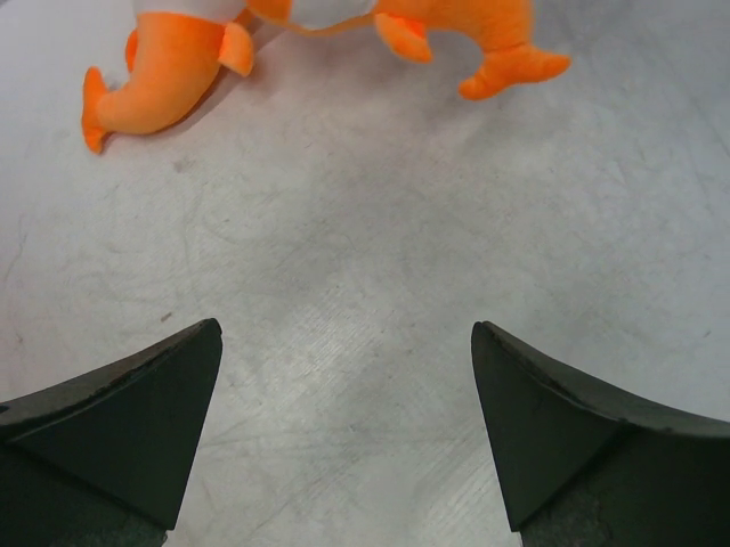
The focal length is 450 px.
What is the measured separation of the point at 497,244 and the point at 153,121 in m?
0.297

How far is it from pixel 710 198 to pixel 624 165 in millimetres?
68

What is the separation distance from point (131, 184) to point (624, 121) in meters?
0.414

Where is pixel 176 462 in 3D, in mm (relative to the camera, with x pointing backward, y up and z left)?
(-115, -47, 48)

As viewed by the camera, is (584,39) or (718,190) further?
(584,39)

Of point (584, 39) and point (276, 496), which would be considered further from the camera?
point (584, 39)

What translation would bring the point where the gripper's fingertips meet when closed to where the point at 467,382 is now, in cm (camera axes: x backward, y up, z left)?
(-18.0, -5.9, -8.2)

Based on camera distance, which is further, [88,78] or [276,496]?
[88,78]

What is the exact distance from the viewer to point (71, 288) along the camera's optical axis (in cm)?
36.6

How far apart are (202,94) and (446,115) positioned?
20.6 cm

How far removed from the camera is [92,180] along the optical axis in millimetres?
384

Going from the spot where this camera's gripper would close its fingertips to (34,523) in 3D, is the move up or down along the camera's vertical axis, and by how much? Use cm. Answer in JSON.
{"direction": "down", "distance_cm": 2.1}

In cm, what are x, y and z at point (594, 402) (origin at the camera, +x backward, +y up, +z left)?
(-8.1, -2.3, -4.2)

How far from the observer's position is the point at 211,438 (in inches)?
13.15

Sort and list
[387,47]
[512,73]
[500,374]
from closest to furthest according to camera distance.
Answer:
[500,374] < [512,73] < [387,47]

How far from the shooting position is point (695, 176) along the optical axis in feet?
1.143

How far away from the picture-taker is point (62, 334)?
0.358 metres

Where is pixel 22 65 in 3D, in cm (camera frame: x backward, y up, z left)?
(-41.3, 19.9, 31.7)

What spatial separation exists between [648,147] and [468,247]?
16.8 cm

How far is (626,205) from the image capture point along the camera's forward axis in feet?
1.140

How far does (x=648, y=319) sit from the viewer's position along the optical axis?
329 millimetres

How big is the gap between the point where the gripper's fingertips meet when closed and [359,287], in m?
0.200

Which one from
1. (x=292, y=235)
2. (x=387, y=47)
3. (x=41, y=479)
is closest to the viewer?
(x=41, y=479)

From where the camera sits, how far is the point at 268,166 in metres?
0.375

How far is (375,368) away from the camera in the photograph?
33.6cm

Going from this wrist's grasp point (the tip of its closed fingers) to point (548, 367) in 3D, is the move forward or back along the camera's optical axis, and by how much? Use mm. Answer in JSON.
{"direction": "back", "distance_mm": 48}

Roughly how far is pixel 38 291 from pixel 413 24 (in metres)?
0.357
